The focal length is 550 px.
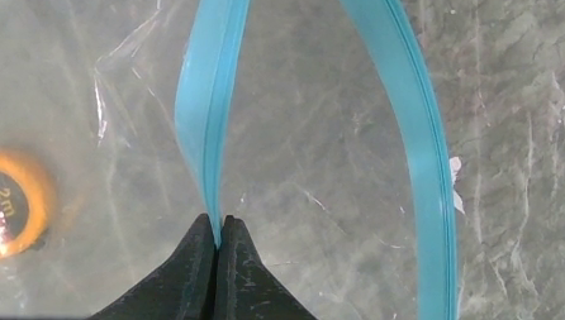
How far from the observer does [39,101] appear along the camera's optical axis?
0.921ft

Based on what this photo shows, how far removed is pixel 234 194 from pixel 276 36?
0.09 metres

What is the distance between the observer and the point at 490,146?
12.17 inches

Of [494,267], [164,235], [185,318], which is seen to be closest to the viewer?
[185,318]

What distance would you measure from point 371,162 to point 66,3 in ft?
0.60

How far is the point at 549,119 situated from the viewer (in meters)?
0.31

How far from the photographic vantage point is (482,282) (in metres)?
0.32

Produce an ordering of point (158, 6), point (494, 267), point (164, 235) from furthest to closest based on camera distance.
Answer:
point (494, 267) → point (164, 235) → point (158, 6)

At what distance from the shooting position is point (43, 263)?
0.30m

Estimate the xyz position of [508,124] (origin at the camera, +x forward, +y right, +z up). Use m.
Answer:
(0.308, 0.124, 0.019)

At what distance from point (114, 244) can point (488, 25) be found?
23.4 cm

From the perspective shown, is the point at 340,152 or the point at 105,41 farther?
the point at 340,152

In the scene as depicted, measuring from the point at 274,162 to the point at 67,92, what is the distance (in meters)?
0.12

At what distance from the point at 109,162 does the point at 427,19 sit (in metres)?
0.18

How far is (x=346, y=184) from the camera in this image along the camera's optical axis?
0.30 meters

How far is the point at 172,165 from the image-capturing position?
0.964ft

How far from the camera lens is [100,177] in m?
0.29

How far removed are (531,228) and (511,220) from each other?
1.3 cm

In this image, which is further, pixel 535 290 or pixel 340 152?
pixel 535 290

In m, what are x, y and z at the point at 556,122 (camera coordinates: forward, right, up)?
(0.310, 0.151, 0.021)

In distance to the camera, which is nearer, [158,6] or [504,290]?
[158,6]

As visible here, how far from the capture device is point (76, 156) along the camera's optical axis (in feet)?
0.94

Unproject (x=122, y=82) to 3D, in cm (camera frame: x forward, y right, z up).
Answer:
(28.3, -8.5, 4.1)
